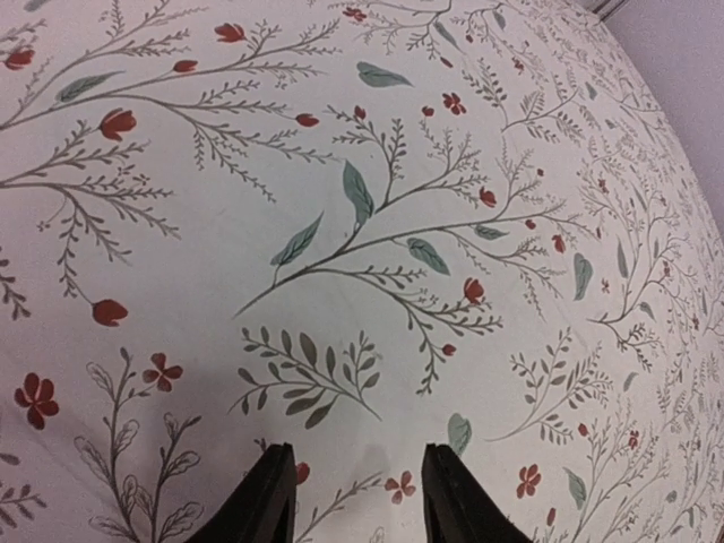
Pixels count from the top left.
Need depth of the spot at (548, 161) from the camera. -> It's 0.224 metres away.
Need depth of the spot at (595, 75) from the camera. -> It's 0.331 metres away.
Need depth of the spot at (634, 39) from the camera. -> It's 0.466 metres away.
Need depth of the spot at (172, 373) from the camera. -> It's 0.109 metres away.
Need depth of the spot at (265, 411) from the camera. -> It's 0.117 metres away.
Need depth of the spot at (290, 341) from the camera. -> It's 0.128 metres away.
